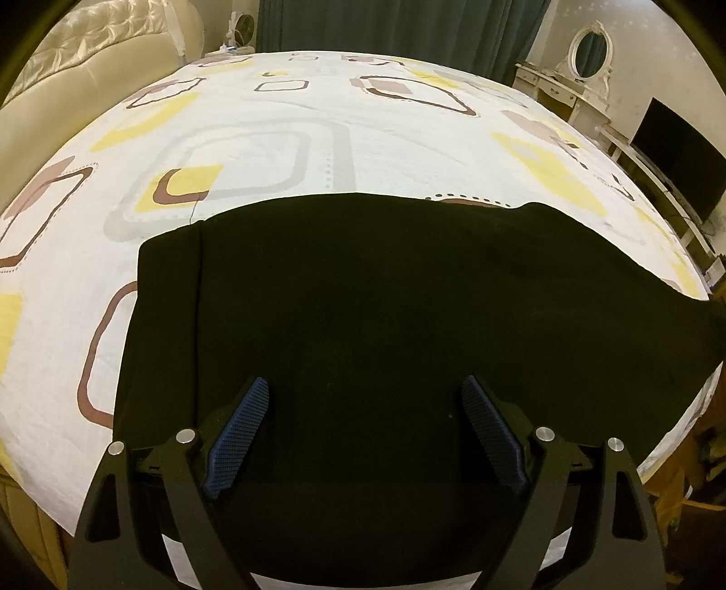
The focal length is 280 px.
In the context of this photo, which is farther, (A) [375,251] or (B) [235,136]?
(B) [235,136]

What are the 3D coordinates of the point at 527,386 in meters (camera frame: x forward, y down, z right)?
(0.118, 0.042, 0.080)

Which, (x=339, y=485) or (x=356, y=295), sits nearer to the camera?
(x=339, y=485)

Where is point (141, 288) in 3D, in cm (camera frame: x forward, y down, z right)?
(11.5, -0.7, -12.0)

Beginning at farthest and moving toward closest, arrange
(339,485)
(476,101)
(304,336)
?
1. (476,101)
2. (304,336)
3. (339,485)

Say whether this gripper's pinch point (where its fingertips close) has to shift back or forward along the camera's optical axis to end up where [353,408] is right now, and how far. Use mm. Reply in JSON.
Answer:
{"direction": "back", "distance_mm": 25}

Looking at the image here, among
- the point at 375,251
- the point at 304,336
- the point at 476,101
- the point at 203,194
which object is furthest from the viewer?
the point at 476,101

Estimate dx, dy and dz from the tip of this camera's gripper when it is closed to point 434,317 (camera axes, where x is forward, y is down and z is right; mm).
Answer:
(2, -28, 33)

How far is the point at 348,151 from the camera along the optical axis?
0.255m

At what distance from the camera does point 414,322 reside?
0.129 metres

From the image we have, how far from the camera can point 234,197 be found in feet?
0.648

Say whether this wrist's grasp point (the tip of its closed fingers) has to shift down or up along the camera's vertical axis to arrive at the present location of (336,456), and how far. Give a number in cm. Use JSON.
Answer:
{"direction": "down", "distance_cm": 2.3}

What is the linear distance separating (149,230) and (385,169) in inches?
8.40

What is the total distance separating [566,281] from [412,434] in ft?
0.518

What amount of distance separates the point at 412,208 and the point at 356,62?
0.907 metres

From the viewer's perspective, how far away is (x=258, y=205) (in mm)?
152

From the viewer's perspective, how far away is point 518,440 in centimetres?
6.3

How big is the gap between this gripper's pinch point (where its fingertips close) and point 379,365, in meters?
0.018

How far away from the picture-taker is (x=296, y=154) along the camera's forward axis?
24.2 centimetres

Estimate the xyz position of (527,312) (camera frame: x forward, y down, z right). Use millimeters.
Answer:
(144, 6, 94)

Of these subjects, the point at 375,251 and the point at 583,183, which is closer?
the point at 375,251

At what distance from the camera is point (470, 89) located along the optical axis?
0.657 m

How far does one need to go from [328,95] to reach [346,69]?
0.345m

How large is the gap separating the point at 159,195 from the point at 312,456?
10.06 inches

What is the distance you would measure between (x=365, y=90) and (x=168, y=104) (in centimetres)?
43.4

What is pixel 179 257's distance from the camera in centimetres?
12.8

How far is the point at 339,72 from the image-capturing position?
534 mm
